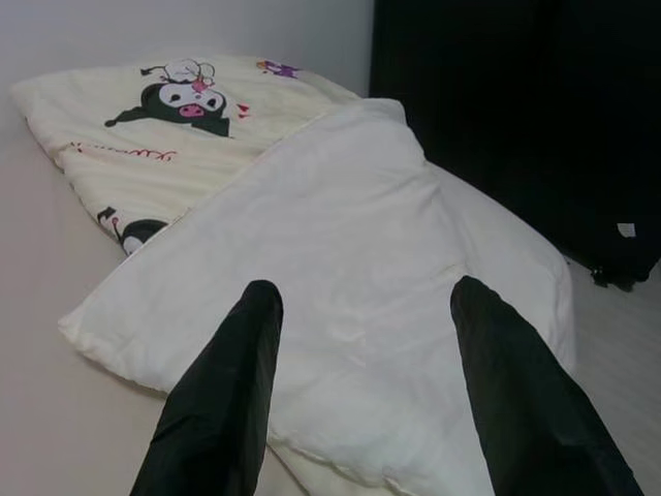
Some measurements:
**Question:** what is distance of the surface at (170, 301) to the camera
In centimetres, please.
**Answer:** Estimated at 43.6 centimetres.

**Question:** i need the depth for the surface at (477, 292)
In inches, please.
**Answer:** 3.8 inches or so.

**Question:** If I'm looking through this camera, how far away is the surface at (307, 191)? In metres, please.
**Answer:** Approximately 0.572 metres.

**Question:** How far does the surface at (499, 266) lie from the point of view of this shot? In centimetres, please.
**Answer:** Depth: 56.4 centimetres.

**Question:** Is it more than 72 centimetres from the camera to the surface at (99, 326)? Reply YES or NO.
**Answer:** NO

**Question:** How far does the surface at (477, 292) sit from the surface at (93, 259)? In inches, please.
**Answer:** It's about 23.5 inches.

